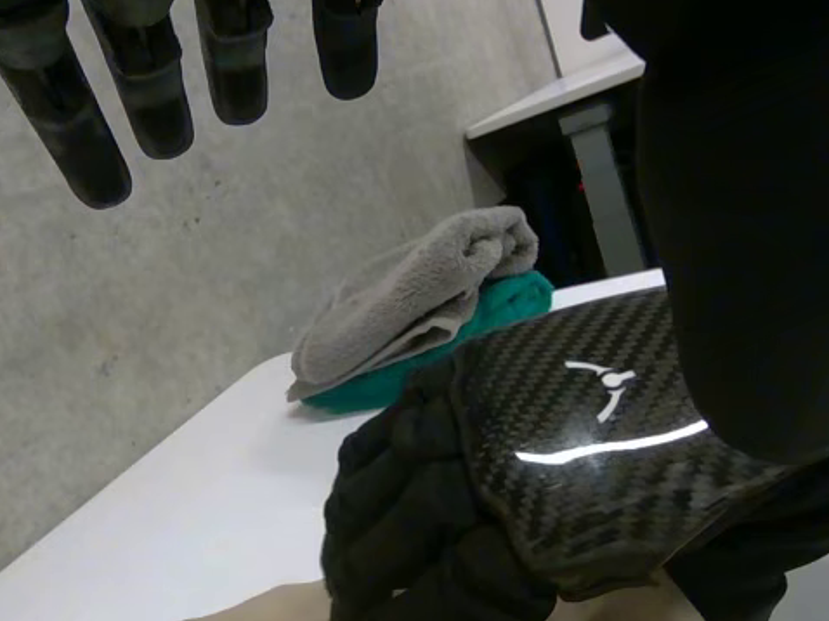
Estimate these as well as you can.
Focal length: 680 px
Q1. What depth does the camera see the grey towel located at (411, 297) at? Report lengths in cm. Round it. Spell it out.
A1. fifty-three centimetres

